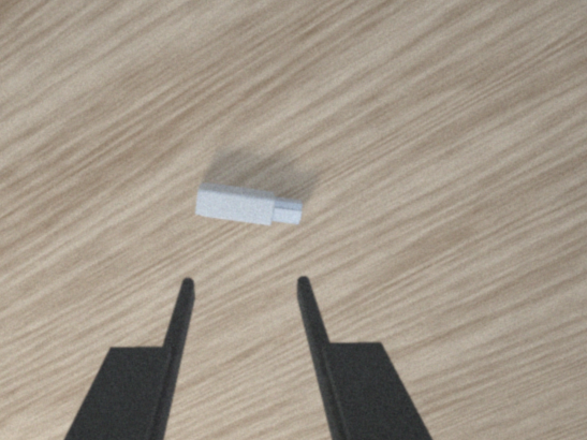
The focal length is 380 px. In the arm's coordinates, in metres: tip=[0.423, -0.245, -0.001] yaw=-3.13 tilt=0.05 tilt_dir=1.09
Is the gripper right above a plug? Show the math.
Plug: pixel (246, 205)
Spot straight below the gripper: (248, 209)
Error right in the image ≈ -0.002 m
Error up in the image ≈ 0.002 m
Image right, in the arm's axes = (cos(yaw), sin(yaw)) = (cos(-3.13), sin(-3.13)) = (-1.000, -0.012)
Image up, in the arm's axes = (-sin(yaw), cos(yaw)) = (0.012, -1.000)
Move = error right × image right + error up × image up = -0.002 × (-1.000, -0.012) + 0.002 × (0.012, -1.000) = (0.002, -0.002) m
Target = tip + move = (0.423, -0.245) + (0.002, -0.002) = (0.425, -0.247) m
Length of the move = √(0.002² + (-0.002)²) = 0.003 m
Lined up (within 0.02 m)? 0.003 < 0.02, so yes
